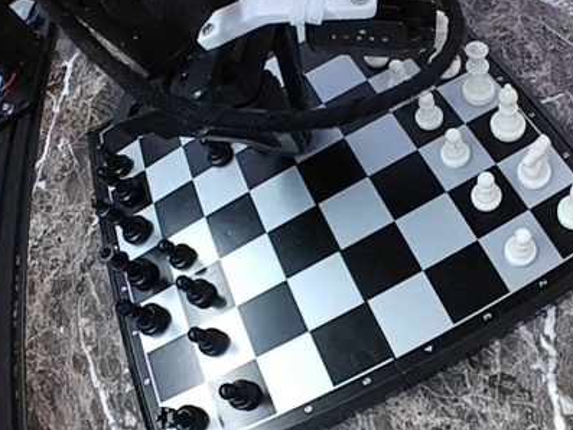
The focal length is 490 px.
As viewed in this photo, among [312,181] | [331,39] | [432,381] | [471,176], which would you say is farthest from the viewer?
[312,181]

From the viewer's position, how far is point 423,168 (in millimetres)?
261

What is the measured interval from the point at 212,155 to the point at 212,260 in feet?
0.23

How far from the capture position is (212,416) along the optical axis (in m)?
0.24

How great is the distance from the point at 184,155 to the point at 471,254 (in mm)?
197

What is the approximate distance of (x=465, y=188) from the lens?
0.809 feet

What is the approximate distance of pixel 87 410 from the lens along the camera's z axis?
0.953ft

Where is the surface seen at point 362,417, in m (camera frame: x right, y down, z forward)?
(0.038, 0.102, 0.232)

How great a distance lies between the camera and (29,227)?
38.7cm

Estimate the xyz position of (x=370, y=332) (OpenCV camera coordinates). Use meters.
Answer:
(0.040, 0.057, 0.233)

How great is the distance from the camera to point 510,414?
206 millimetres

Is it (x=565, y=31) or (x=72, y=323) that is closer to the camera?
(x=565, y=31)

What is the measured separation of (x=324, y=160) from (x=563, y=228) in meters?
0.14

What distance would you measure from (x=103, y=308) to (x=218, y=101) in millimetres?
191

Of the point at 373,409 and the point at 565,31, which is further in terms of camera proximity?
the point at 565,31

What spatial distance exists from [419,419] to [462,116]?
0.546ft

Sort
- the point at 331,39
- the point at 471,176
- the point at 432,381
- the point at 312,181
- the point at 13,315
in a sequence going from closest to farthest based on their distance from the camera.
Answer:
the point at 331,39 → the point at 432,381 → the point at 471,176 → the point at 312,181 → the point at 13,315

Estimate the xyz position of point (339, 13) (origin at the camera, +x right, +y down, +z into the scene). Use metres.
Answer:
(0.019, -0.076, 0.175)

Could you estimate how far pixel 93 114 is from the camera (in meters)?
0.42

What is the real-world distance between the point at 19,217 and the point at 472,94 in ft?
1.24

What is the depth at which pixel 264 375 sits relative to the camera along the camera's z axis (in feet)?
0.80

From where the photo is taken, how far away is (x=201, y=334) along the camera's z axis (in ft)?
0.82

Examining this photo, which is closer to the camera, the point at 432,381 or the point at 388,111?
the point at 432,381
